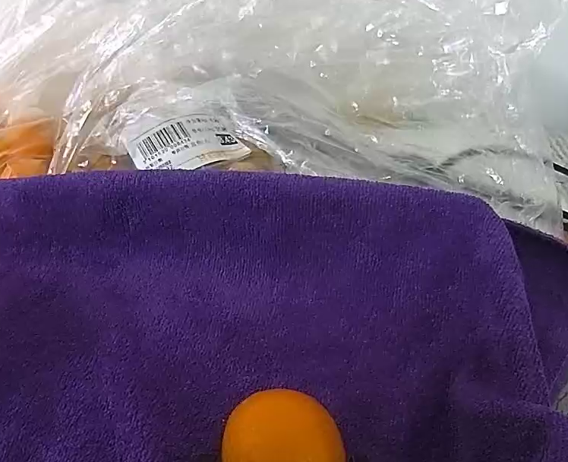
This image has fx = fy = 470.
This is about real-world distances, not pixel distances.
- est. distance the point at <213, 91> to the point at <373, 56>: 88mm
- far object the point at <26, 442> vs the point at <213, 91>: the point at <213, 91>
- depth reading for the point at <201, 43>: 233mm
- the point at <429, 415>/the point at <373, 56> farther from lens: the point at <373, 56>
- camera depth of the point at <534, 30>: 217mm
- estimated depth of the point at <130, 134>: 208mm
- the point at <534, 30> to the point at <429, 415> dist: 214mm
